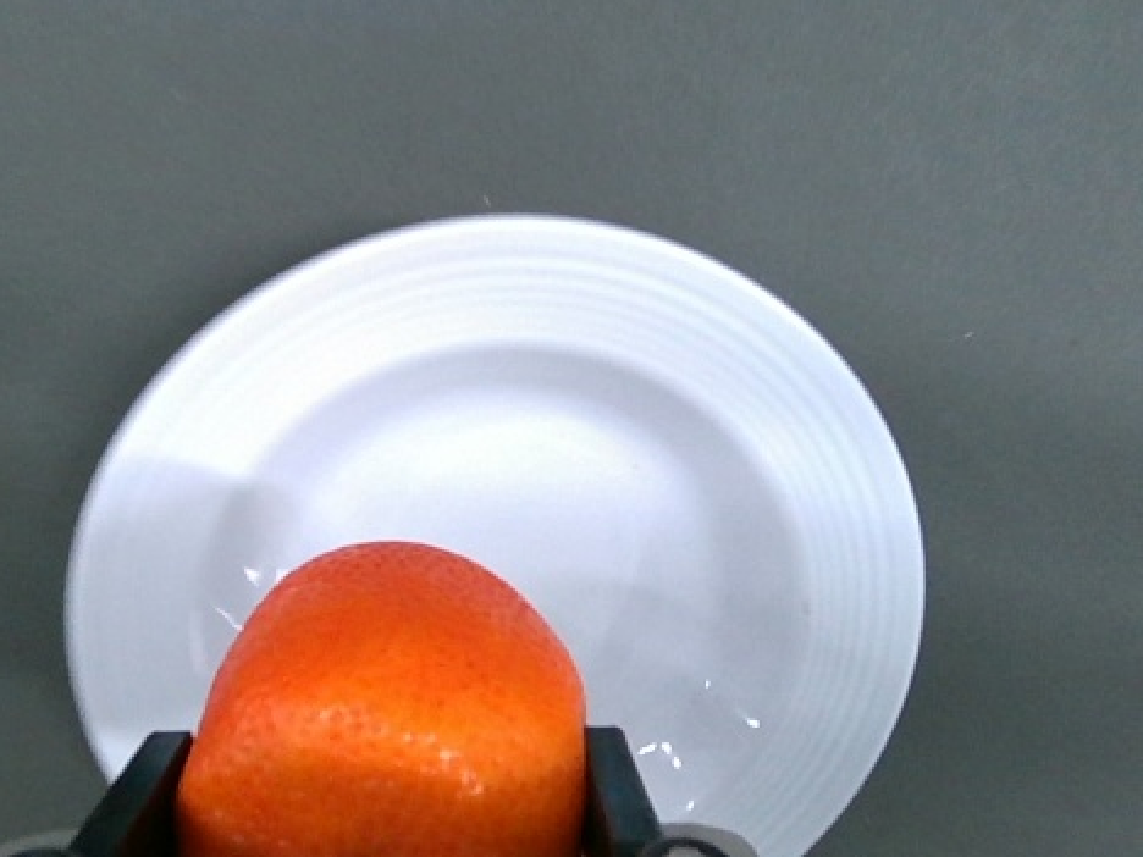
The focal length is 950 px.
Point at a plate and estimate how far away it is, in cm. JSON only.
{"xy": [577, 406], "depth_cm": 24.6}
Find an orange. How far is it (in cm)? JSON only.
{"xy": [382, 787], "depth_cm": 12.3}
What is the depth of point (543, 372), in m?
0.237
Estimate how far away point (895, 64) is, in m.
0.240
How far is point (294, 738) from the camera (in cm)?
12.6
